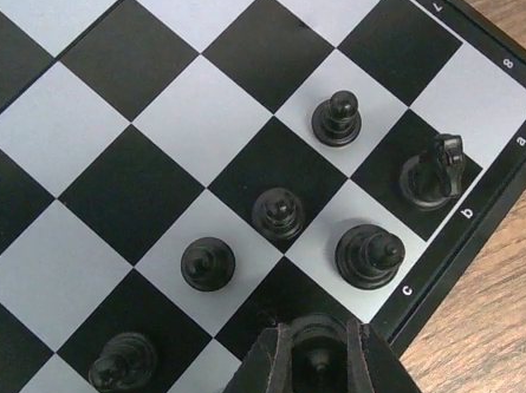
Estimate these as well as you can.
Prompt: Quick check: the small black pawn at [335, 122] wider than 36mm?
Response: no

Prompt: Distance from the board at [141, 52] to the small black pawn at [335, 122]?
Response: 68mm

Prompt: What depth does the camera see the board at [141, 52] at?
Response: 149mm

